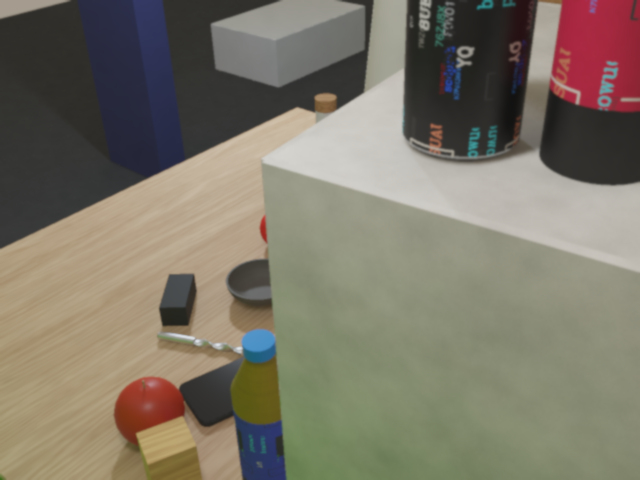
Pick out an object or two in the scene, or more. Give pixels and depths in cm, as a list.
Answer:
- bowl (251, 282): 102.3 cm
- block (169, 452): 69.1 cm

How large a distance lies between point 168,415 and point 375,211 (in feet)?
1.557

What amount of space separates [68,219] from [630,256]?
104.2cm

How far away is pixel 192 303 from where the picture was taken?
3.223 ft

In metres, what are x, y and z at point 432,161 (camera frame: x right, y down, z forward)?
(0.061, -0.043, 0.390)

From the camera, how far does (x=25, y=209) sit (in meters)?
2.693

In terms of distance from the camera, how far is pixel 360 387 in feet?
1.438

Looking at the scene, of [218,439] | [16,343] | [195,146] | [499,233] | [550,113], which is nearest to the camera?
[499,233]

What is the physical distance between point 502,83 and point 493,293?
0.106m

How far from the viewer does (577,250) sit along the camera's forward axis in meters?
0.314

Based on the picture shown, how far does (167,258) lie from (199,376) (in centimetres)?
27.9

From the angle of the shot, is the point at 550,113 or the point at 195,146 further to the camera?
the point at 195,146

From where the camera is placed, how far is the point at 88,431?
804 mm

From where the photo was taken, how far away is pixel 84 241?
1136 mm

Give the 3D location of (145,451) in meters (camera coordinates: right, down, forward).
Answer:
(-0.168, 0.203, 0.693)

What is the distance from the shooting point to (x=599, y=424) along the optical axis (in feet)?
1.145

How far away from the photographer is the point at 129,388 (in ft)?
2.514

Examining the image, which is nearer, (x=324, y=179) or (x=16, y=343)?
(x=324, y=179)
